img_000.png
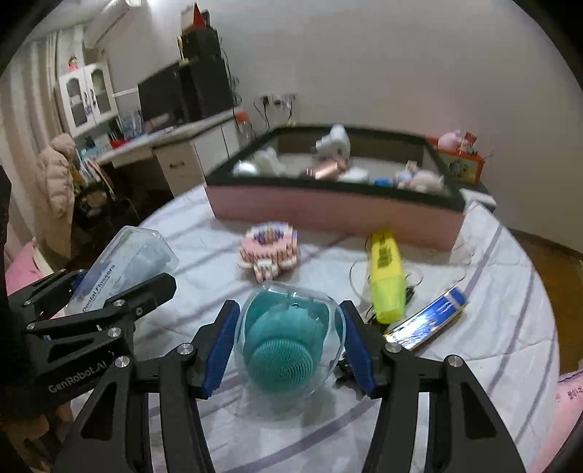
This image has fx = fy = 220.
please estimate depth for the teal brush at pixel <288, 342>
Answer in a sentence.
The teal brush at pixel <288, 342> appears at a camera distance of 0.090 metres.
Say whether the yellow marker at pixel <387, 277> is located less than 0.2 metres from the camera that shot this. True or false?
True.
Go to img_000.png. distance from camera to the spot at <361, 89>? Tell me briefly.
The depth at the spot at <361, 89> is 0.933 metres.
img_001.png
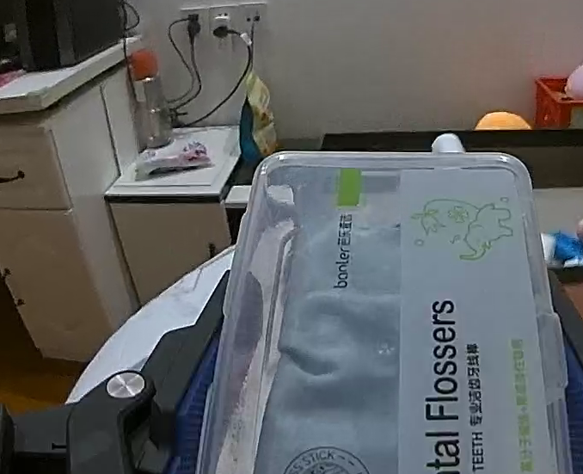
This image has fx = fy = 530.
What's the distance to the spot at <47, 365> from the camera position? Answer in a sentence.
The range from the camera to the spot at <47, 365> is 1.347 metres.
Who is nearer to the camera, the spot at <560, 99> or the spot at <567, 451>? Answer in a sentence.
Out of the spot at <560, 99> and the spot at <567, 451>, closest to the camera is the spot at <567, 451>.
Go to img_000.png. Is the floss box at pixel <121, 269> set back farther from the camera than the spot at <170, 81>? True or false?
False.
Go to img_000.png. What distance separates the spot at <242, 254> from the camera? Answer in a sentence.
From where the picture was taken, the spot at <242, 254> is about 0.191 metres away.
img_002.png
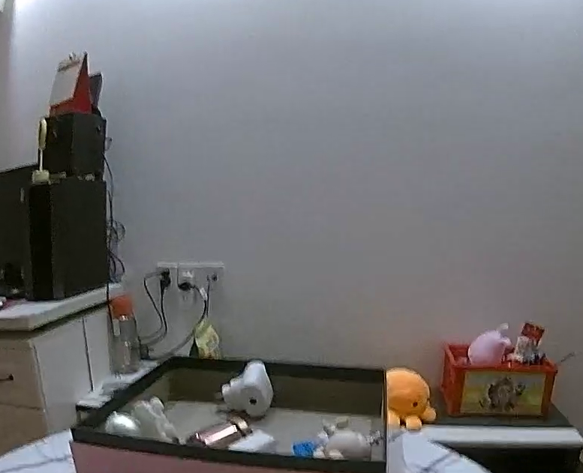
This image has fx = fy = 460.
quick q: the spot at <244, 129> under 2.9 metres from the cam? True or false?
True.
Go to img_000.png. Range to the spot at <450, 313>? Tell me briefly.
The spot at <450, 313> is at a depth of 0.126 metres.
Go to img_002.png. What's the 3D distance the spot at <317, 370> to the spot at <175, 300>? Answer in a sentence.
Measured in 3D, the distance from the spot at <317, 370> to the spot at <175, 300> is 1.081 metres.
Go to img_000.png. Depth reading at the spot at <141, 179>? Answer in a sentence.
The distance from the camera to the spot at <141, 179> is 1.967 metres.
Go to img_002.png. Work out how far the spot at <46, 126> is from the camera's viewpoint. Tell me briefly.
The depth at the spot at <46, 126> is 1.298 metres.
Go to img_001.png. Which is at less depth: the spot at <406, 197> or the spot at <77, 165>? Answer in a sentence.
Of the spot at <406, 197> and the spot at <77, 165>, the one in front from the camera's view is the spot at <406, 197>.
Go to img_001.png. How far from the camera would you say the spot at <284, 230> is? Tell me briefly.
The depth of the spot at <284, 230> is 0.096 metres.
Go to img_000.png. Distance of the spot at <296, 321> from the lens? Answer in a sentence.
Looking through the camera, the spot at <296, 321> is about 0.096 metres away.
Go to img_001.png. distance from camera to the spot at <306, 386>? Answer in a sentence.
From the lens, the spot at <306, 386> is about 0.081 metres away.
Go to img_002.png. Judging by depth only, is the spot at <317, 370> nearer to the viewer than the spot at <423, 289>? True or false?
True.
